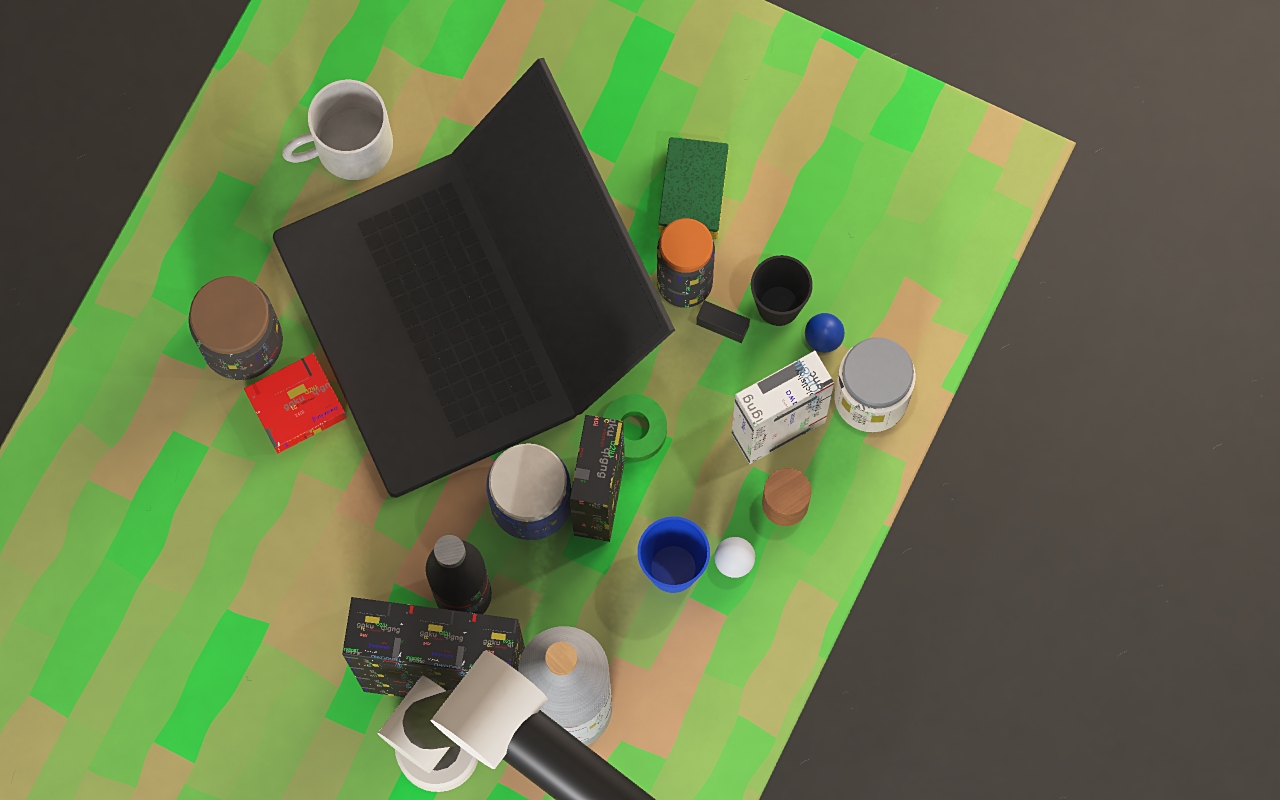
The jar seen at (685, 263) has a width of 6 cm.
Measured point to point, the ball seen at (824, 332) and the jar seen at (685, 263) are 18 cm apart.
